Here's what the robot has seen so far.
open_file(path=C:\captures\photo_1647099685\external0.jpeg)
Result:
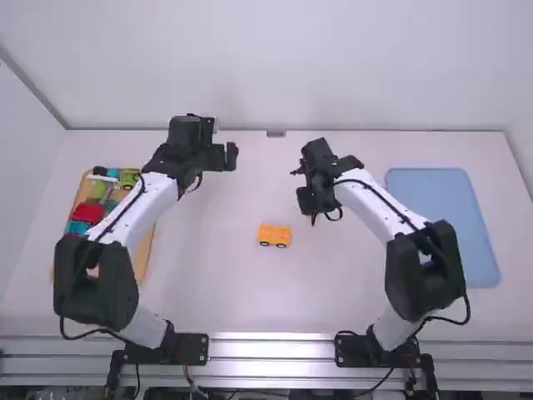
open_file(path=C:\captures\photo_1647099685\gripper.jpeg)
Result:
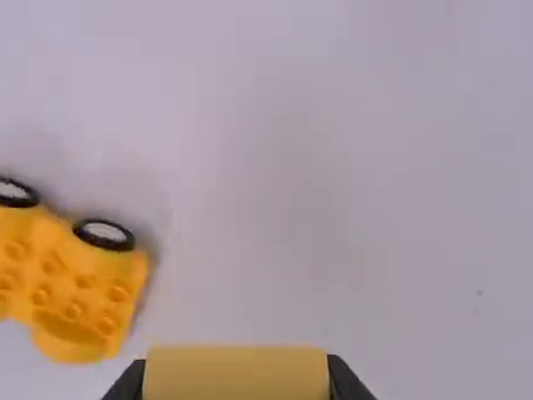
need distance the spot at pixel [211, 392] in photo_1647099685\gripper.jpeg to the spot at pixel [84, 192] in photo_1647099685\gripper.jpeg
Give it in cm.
roughly 16.1 centimetres
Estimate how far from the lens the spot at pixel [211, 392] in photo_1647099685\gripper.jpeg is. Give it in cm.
7.8 centimetres from the camera.
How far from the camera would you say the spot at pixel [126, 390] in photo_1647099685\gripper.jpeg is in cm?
7.4 centimetres.
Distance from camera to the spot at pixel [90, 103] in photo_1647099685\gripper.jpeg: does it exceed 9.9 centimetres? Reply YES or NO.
YES
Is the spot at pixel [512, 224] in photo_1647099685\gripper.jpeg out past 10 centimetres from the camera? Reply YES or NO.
YES
